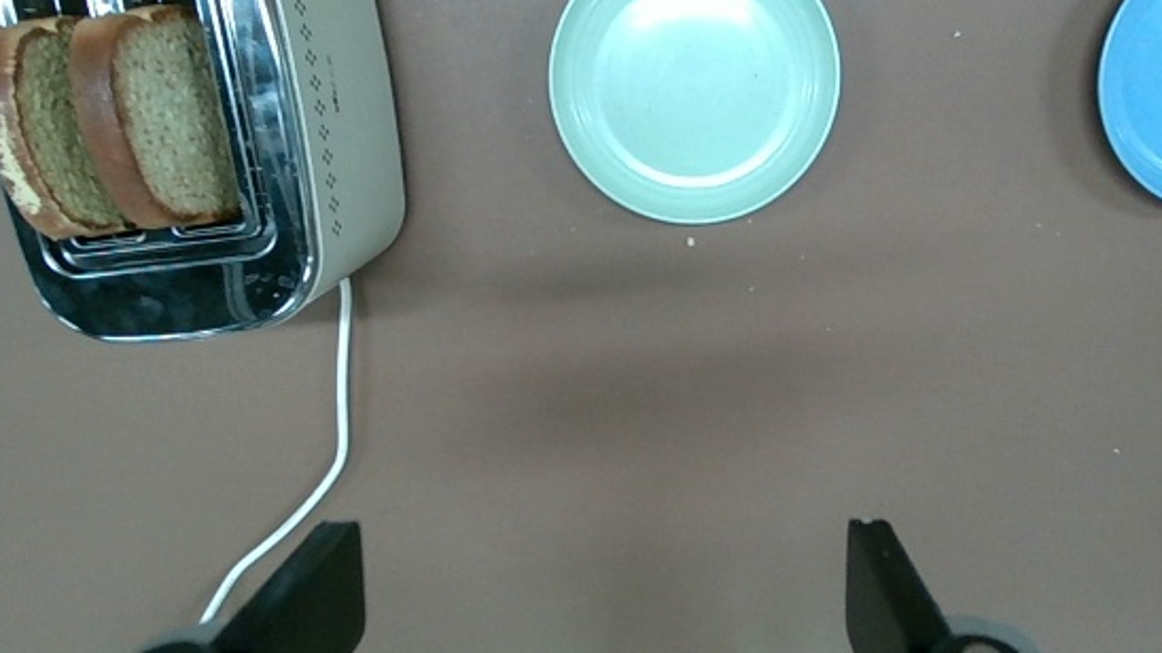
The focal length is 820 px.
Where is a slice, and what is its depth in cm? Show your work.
Pixel: (24, 92)
Opposite edges: (16, 26), (69, 236)
Apparent span = √((69 - 16)² + (236 - 26)²) = 217 px
Actual span ≈ 9.8 cm
Distance from the camera = focal length × actual span / apparent span = 820 × 9.8 / 217 = 37.0 cm
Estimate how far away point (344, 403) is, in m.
0.619
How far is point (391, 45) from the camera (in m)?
0.574
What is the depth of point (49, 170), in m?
0.378
